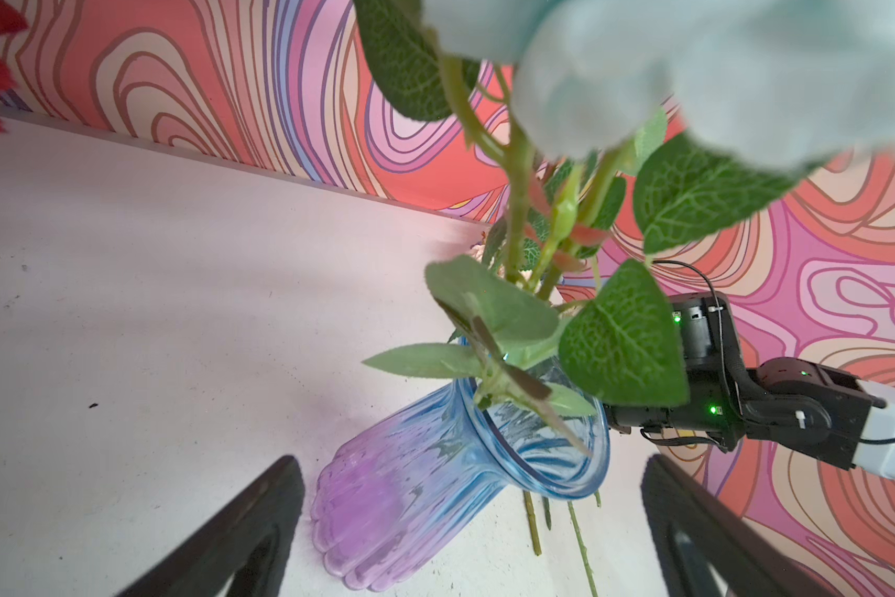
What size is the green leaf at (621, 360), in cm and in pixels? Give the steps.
True span ≈ 2.7 cm
Edge pixels: (608, 281), (629, 405)
Apparent span = √((629 − 608)² + (405 − 281)²) = 126 px
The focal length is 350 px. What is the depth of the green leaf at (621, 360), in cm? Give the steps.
Distance = focal length × true span ÷ apparent span = 350 × 2.7 ÷ 126 = 7.5 cm
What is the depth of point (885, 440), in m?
0.267
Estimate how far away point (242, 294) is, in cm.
35.3
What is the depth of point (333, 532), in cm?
26.7
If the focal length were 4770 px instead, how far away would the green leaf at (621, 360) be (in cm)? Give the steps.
Distance = focal length × true span ÷ apparent span = 4770 × 2.7 ÷ 126 = 102.2 cm
